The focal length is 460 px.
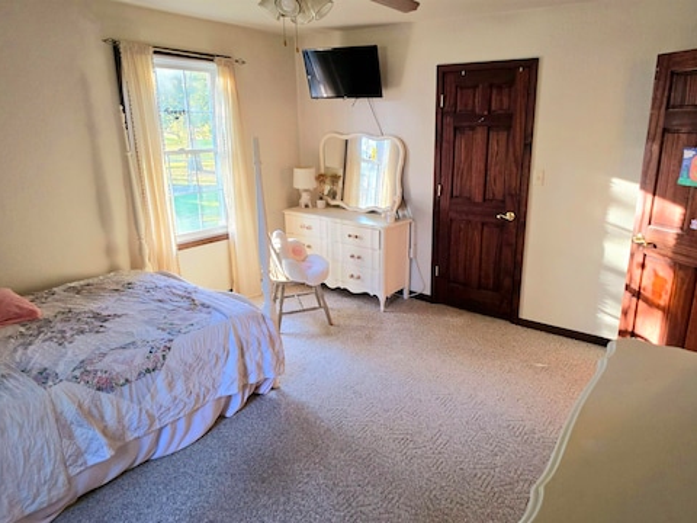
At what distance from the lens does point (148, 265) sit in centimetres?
379

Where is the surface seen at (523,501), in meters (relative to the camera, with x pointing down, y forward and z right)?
(1.06, 1.97, 0.77)

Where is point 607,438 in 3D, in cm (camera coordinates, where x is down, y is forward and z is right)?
(37, 91, 54)

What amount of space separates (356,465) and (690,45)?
3103 mm

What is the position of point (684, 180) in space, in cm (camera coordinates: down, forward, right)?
(-47, 251, 195)

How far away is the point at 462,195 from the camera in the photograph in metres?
3.91

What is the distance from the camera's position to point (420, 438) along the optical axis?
8.03 feet

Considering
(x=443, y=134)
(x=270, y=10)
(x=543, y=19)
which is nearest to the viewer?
(x=270, y=10)

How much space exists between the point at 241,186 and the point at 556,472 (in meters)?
3.86

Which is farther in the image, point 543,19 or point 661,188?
point 543,19

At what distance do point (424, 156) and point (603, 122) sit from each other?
4.85 ft

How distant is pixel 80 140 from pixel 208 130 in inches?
41.3

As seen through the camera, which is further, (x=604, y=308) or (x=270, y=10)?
(x=604, y=308)

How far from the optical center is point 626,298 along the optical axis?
3.02 meters

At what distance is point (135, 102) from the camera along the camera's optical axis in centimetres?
350

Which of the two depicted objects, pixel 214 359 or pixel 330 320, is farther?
pixel 330 320

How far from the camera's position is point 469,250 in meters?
3.97

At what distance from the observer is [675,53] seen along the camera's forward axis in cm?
253

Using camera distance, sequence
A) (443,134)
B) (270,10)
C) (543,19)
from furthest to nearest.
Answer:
1. (443,134)
2. (543,19)
3. (270,10)

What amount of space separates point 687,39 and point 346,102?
2.77 metres

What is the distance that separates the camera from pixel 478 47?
3.53 metres

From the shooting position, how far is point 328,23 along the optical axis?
3986 mm

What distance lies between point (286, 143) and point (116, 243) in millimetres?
1891
